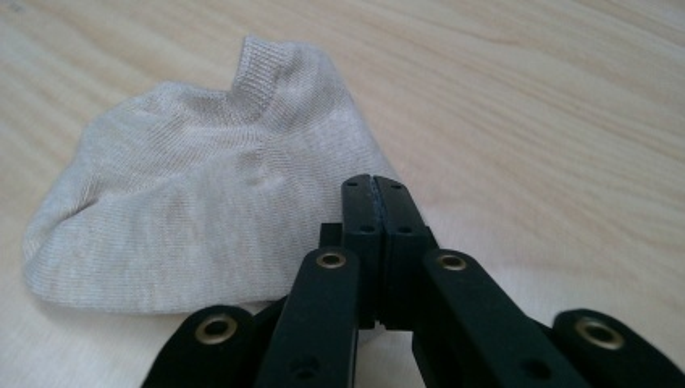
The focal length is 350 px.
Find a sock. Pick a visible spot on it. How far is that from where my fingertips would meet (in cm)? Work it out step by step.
Where the fingertips would meet: pixel (369, 214), depth: about 11.2 cm
Sock: pixel (193, 198), depth: about 9.3 cm
Forward = object depth - fingertip depth = 9.3 - 11.2 = -1.9 cm
Right of the fingertips: about -4.8 cm
Down from the fingertips: about -0.5 cm
Straight-line distance = sqrt(forward^2 + right^2 + down^2) = sqrt((-1.9)^2 + (-4.8)^2 + (-0.5)^2) = 5.2 cm
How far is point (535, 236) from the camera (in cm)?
12.2
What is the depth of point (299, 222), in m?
0.096
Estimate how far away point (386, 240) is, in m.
0.077
